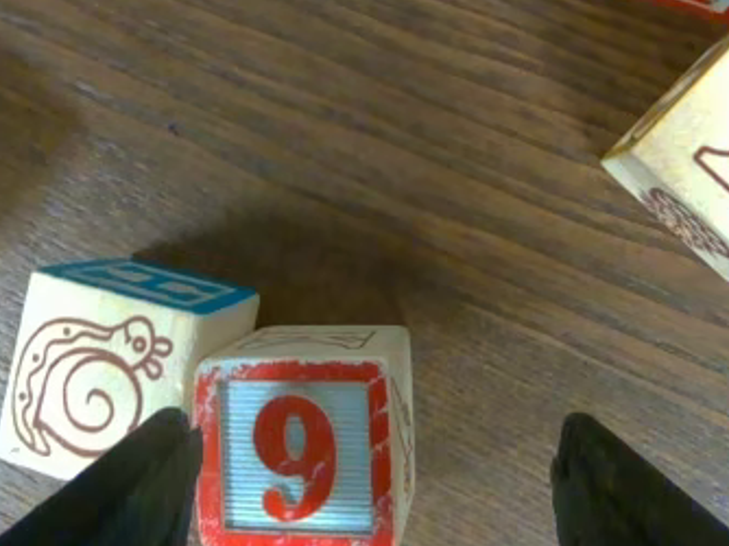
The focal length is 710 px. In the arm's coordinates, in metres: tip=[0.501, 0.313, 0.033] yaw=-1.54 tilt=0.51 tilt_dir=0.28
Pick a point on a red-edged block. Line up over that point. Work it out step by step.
Red-edged block: at (302, 407)
Spot straight below the gripper: (375, 436)
Offset right in the image ≈ -0.010 m
Offset up in the image ≈ 0.004 m
Image right, in the arm's axes = (cos(yaw), sin(yaw)) = (cos(-1.54), sin(-1.54)) = (0.031, -1.000)
Image up, in the arm's axes = (-sin(yaw), cos(yaw)) = (1.000, 0.031)
Move = offset right · image right + offset up · image up = -0.010 · (0.031, -1.000) + 0.004 · (1.000, 0.031) = (0.004, 0.010) m
New position = tip + move = (0.501, 0.313) + (0.004, 0.010) = (0.505, 0.323) m
Distance to move = √(0.004² + 0.010²) = 0.011 m
Lined up before moving (within 0.02 m)? 0.011 < 0.02, so yes
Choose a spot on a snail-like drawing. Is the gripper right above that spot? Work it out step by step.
Snail-like drawing: at (84, 365)
Spot straight below the gripper: (375, 436)
Offset right in the image ≈ -0.044 m
Offset up in the image ≈ 0.009 m
Image right, in the arm's axes = (cos(yaw), sin(yaw)) = (cos(-1.54), sin(-1.54)) = (0.031, -1.000)
Image up, in the arm's axes = (-sin(yaw), cos(yaw)) = (1.000, 0.031)
Move = offset right · image right + offset up · image up = -0.044 · (0.031, -1.000) + 0.009 · (1.000, 0.031) = (0.008, 0.044) m
New position = tip + move = (0.501, 0.313) + (0.008, 0.044) = (0.509, 0.357) m
Distance to move = √(0.008² + 0.044²) = 0.045 m
Lined up (within 0.02 m)? 0.045 ≥ 0.02, so no
